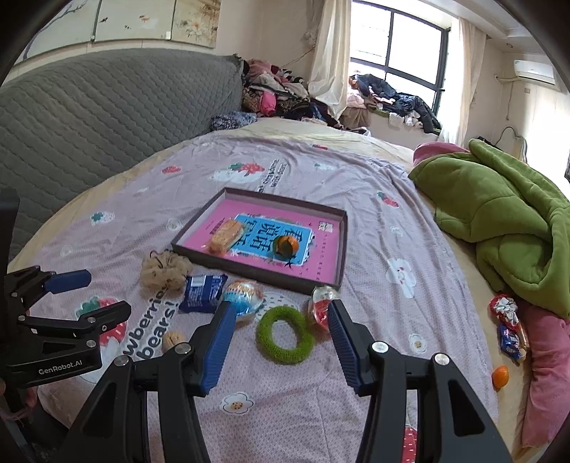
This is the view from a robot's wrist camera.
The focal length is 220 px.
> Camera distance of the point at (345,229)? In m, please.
0.43 metres
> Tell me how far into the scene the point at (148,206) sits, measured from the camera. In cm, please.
48 centimetres
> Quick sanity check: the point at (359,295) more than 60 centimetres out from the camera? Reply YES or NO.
NO
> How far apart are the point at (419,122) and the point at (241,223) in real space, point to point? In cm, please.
283 centimetres
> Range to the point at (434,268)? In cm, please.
39 centimetres
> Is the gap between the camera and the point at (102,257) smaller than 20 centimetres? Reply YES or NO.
NO
